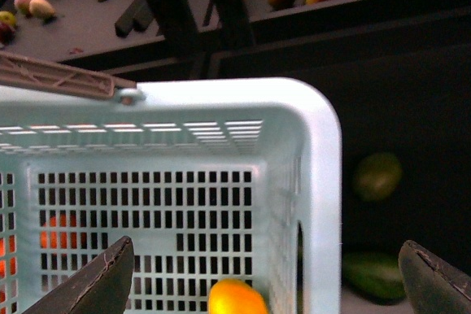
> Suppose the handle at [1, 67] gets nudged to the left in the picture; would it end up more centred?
no
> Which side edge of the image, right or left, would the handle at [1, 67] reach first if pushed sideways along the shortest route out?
left
